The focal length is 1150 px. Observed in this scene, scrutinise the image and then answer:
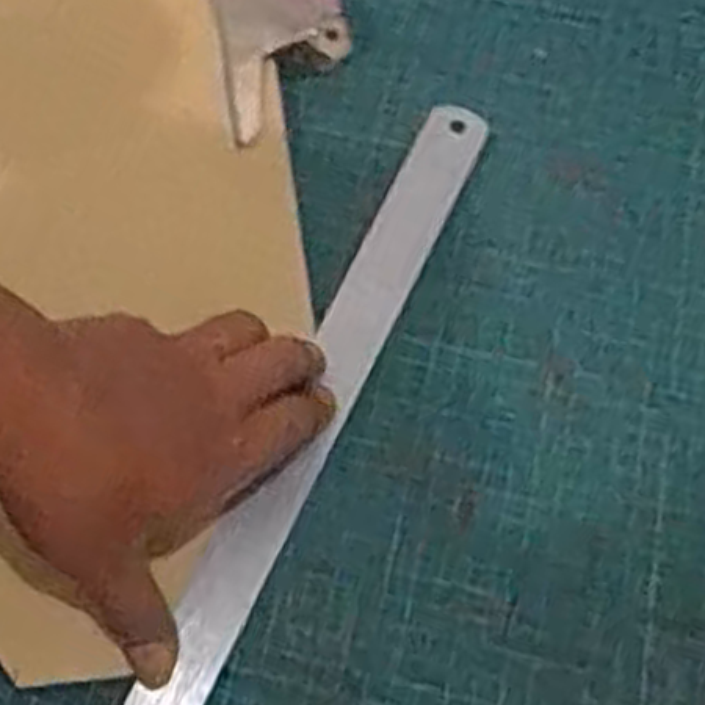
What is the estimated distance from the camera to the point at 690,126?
567mm

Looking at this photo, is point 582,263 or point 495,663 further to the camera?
point 582,263

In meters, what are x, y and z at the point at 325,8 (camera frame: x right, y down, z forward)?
(-0.013, -0.167, 0.550)

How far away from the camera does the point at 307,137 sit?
1.822 ft

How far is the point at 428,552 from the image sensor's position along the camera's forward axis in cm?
46.9

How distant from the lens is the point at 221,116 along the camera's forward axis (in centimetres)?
54.5

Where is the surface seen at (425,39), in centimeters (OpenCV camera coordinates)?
(3.7, -16.0, 58.5)

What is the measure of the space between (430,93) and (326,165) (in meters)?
0.06

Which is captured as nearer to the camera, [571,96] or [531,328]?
[531,328]

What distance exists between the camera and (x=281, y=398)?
0.44 metres

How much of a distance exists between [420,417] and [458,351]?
0.116 ft

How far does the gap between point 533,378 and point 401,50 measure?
0.614ft

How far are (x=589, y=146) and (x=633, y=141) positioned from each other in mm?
22

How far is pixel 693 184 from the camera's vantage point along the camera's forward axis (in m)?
0.55

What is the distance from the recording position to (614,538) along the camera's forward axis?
1.557ft

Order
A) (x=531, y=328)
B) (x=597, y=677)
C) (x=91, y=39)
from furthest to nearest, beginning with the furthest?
(x=91, y=39) → (x=531, y=328) → (x=597, y=677)

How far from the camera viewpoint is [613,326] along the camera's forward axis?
20.36 inches

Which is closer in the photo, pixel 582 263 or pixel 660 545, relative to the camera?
pixel 660 545

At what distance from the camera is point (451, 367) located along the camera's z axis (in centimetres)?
50.8

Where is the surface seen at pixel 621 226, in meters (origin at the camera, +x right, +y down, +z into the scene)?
(0.124, -0.059, 0.543)

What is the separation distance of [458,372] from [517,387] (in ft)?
0.09

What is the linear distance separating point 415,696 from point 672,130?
0.30 meters

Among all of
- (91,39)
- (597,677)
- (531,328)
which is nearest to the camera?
(597,677)
